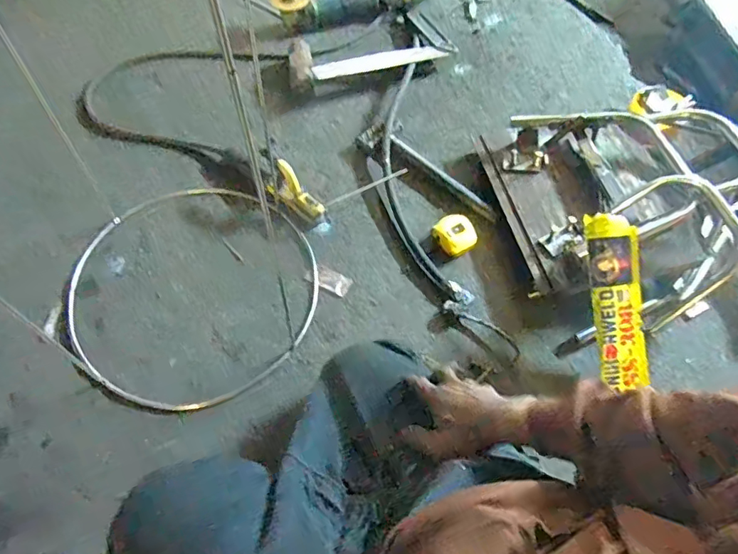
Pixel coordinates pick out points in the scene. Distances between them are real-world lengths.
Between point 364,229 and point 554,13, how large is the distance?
0.88m

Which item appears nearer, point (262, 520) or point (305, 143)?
point (262, 520)

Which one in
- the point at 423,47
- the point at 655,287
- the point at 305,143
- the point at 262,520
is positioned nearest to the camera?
the point at 262,520

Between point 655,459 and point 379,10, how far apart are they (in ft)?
3.85

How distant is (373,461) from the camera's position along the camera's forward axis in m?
0.56

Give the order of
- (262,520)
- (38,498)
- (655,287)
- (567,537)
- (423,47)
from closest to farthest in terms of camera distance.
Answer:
(567,537)
(262,520)
(38,498)
(655,287)
(423,47)

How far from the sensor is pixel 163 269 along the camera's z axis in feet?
2.92

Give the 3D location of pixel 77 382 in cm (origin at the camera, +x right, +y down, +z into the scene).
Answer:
(-44.9, 16.3, 77.6)

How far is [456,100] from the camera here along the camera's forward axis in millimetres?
1139

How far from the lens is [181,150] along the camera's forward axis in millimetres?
1002

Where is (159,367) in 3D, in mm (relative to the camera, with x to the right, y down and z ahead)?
(-333, 143, 803)

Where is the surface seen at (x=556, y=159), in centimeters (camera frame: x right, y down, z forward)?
(35.4, -22.2, 97.9)

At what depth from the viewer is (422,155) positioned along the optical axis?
1.03m

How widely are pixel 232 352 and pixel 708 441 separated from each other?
0.65 meters

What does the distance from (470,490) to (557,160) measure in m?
0.76

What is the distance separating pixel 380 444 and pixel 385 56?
88.7cm

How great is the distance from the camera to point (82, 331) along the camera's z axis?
0.81m

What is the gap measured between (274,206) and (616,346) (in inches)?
24.52

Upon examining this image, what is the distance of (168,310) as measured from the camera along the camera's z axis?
852 millimetres

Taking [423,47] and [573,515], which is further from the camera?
[423,47]

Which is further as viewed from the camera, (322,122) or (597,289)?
(322,122)

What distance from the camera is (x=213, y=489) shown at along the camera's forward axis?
0.53m

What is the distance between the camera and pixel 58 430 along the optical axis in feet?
2.44
